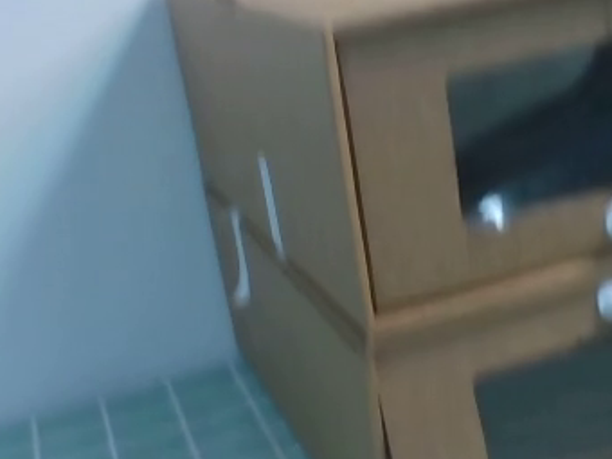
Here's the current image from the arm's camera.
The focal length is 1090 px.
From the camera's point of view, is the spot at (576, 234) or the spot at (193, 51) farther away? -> The spot at (193, 51).
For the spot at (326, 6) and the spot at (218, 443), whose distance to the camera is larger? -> The spot at (218, 443).
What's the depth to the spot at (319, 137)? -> Approx. 17.6 in.
